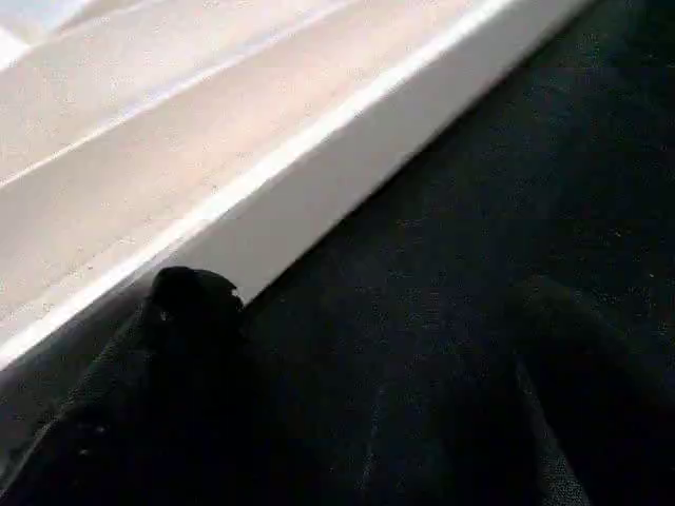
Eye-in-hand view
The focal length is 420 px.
### How far away does the spot at (510, 65) sit from the point where this was shot? I need it in meters. Number only.
0.216

### How much is the distance from the spot at (443, 102) to the spot at (510, 65)? I need it in meters. Number only.
0.050

### How far is the spot at (443, 102) from where the picture was taken? I need it in meters. Number only.
0.199

### How much distance separates the camera from the spot at (451, 78)? I need it in meters. Number only.
0.207

